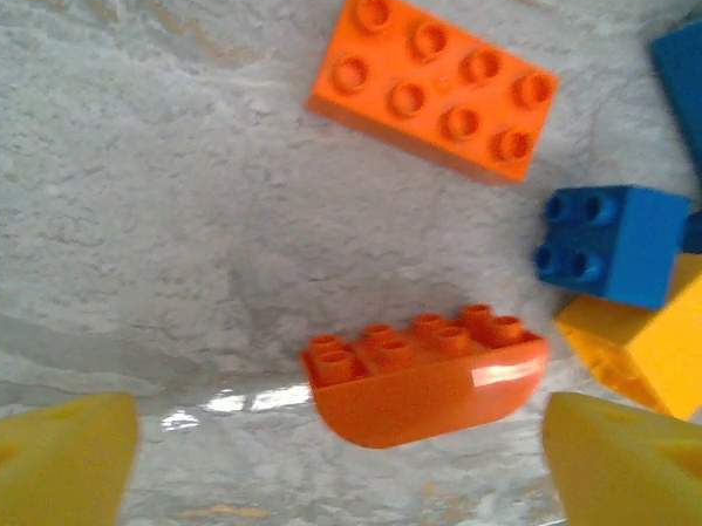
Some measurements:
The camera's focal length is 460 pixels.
> If you pan a magnifier upward starting at the photo's bottom edge, which of the blue brick at 612,244 or the orange brick at 406,77 does it pass over first? Return JSON.
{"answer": "the blue brick"}
> With y growing downward, would a filter keeping objects whose y is smaller than the y of the blue brick at 612,244 keep the orange brick at 406,77? Return JSON.
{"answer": "yes"}
> Would telling the robot to swing its gripper leftward in the camera frame send it toward it or away from it, with respect to the blue brick at 612,244? Return JSON.
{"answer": "away from it"}
